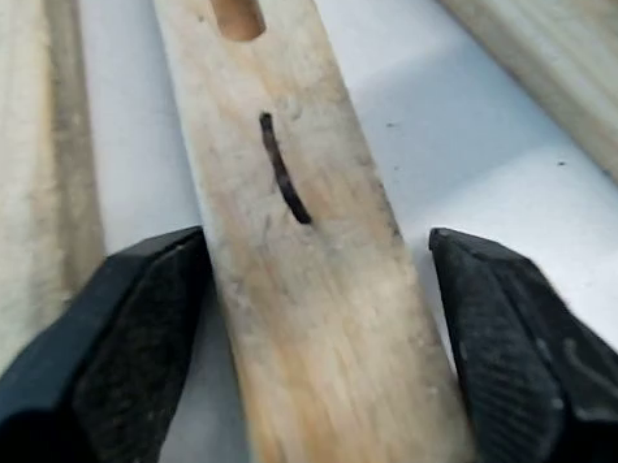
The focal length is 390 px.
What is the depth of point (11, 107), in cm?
9.3
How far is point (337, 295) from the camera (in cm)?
7.7
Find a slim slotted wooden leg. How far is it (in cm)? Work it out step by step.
Pixel: (263, 119)
Endpoints: (196, 188), (368, 151)
Span in pixels = √((368 - 196)² + (188 - 151)²) = 176 px
Actual span ≈ 3.8 cm
Distance from the camera = focal length × actual span / span in pixels = 390 × 3.8 / 176 = 8.4 cm
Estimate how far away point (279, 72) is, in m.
0.09
